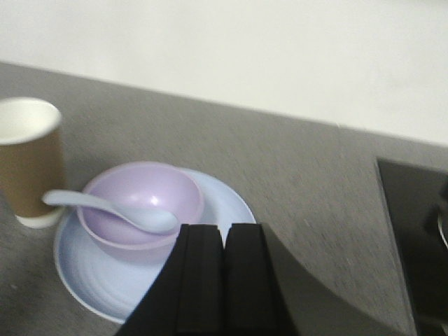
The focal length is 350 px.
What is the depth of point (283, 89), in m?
0.671
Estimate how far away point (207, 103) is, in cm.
71.8
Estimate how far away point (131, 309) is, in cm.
33.0
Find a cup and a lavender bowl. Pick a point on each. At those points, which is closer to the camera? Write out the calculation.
Cup: pixel (31, 162), depth ≈ 36.3 cm
Lavender bowl: pixel (141, 185), depth ≈ 43.5 cm
Comparison: 36.3 < 43.5
Answer: cup
